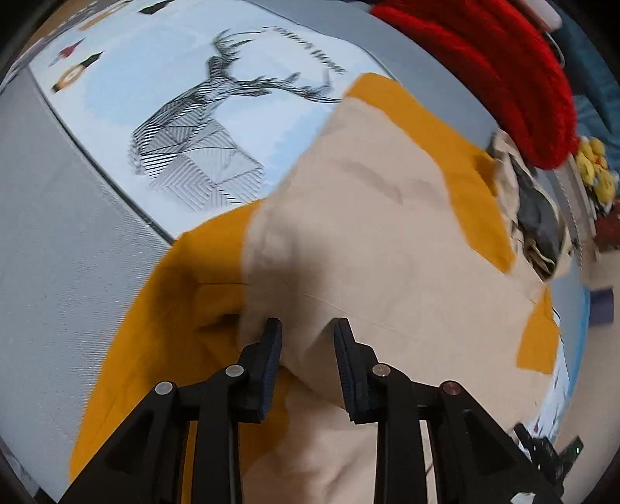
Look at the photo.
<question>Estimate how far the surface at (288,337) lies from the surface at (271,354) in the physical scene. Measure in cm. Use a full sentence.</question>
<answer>The distance from the surface at (271,354) to the surface at (288,337) is 3.1 cm.</answer>
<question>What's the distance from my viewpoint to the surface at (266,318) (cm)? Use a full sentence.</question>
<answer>The distance from the camera to the surface at (266,318) is 11.7 cm.</answer>
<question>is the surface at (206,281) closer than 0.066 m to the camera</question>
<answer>No.</answer>
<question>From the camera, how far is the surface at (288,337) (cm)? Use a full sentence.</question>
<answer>The surface at (288,337) is at a depth of 11.9 cm.</answer>
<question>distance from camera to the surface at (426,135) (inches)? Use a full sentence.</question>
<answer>The distance between the lens and the surface at (426,135) is 6.6 in.</answer>
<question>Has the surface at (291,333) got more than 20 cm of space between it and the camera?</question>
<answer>No.</answer>
